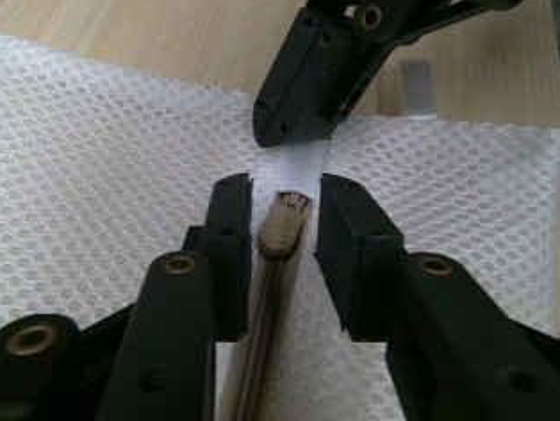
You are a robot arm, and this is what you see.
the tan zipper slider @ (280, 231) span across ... 1.1 cm
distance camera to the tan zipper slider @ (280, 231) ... 11.5 cm
